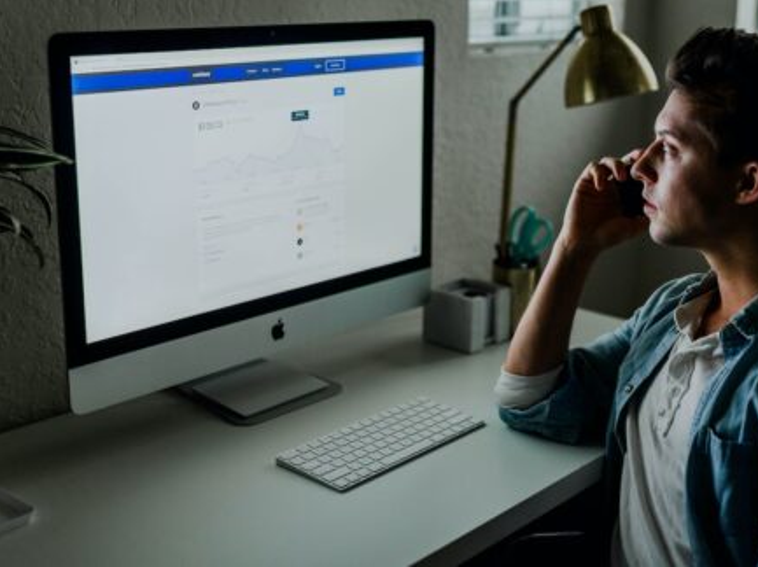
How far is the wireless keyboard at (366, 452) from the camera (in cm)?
156.2
